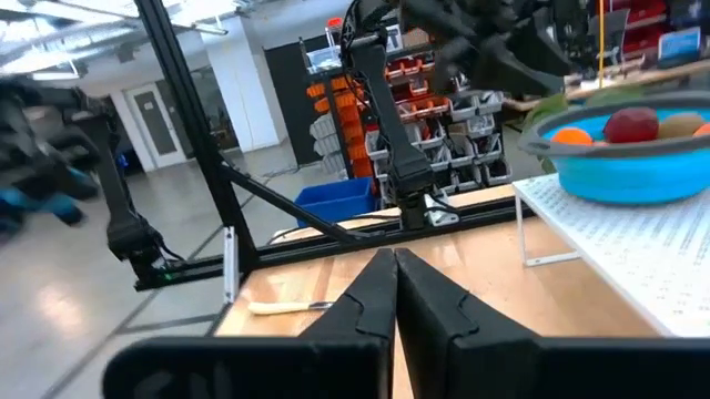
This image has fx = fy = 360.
Estimate the camera's range to the point at (203, 129). Roughly is fine. Answer: 0.7 m
I'd like to know the distance between the point at (6, 353) and the point at (38, 360). Roughly is fine. Answer: 0.4 m
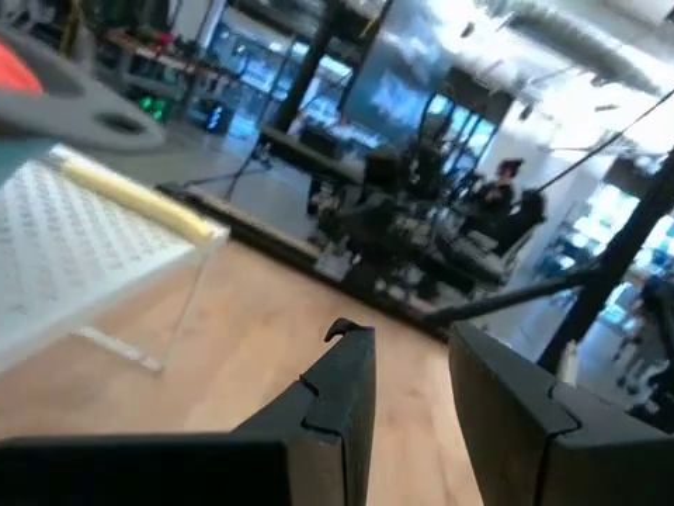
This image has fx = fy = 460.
Estimate the camera's range to the point at (56, 135). Roughly is fine. Answer: 0.1 m
I'd like to know the distance between the point at (332, 354) and the point at (110, 172). Roughly is fine. Answer: 0.3 m
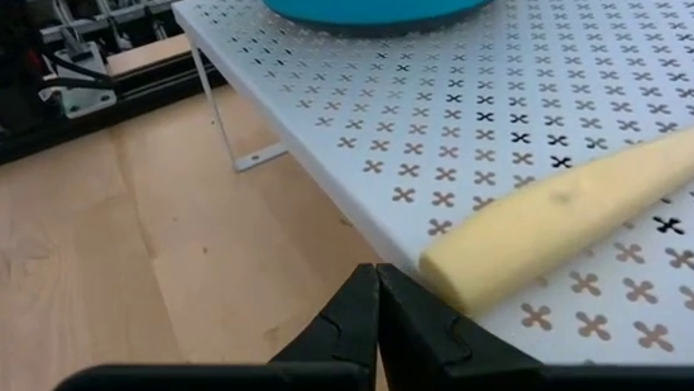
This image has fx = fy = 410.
Estimate the camera's range to the point at (48, 370). Roughly is fine. Answer: 0.2 m
I'd like to know the distance between the point at (82, 163) and the point at (48, 370). Roughly is fine. Answer: 0.2 m
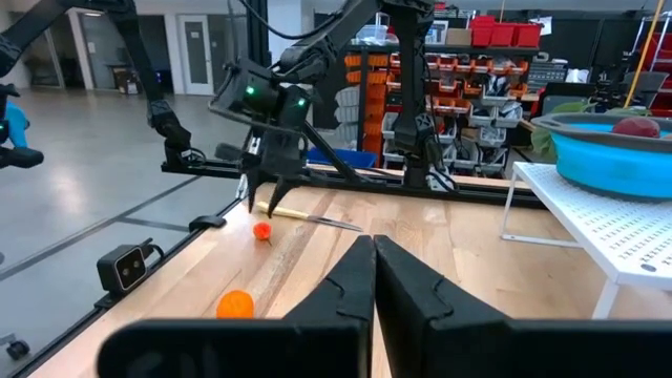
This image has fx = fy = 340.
Estimate the camera's range to the point at (554, 171). Roughly is fine. Answer: 0.5 m
I'd like to know the distance between the point at (618, 267) and the point at (554, 171). Roughly is fine. Answer: 0.3 m
